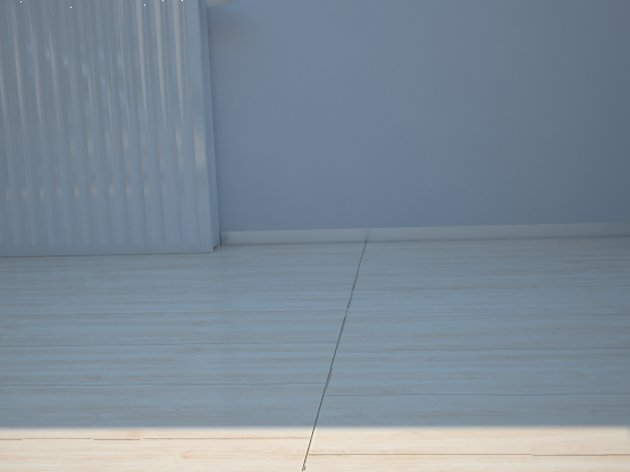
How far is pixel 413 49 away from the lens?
2888 mm

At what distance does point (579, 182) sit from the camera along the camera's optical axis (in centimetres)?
291

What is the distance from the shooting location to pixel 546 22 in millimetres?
2839

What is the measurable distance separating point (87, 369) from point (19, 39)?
4.51 feet

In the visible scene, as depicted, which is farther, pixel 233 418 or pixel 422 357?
pixel 422 357

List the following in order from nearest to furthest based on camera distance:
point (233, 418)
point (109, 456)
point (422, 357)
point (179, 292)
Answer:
point (109, 456)
point (233, 418)
point (422, 357)
point (179, 292)

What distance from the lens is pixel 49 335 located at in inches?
82.3

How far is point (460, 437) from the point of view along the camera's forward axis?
1440 mm

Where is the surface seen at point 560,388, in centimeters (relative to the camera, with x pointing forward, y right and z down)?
(163, 40, 25)

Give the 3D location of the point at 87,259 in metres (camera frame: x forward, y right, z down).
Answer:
(2.91, -0.66, 0.07)

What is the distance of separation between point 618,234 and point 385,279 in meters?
0.84

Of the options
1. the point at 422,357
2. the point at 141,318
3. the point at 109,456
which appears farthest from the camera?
the point at 141,318

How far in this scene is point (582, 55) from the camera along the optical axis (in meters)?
2.84

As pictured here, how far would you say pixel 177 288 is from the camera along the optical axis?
97.5 inches

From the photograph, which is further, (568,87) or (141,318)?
(568,87)

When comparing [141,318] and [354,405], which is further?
[141,318]

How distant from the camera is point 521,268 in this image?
2544 mm

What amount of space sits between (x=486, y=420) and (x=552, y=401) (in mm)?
137

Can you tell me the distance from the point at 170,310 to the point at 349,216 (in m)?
0.88

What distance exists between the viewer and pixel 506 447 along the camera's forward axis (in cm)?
140

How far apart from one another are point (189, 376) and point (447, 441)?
0.54 metres

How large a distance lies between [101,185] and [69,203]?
11 cm

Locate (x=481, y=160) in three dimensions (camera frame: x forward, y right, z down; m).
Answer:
(2.92, 0.48, -0.22)
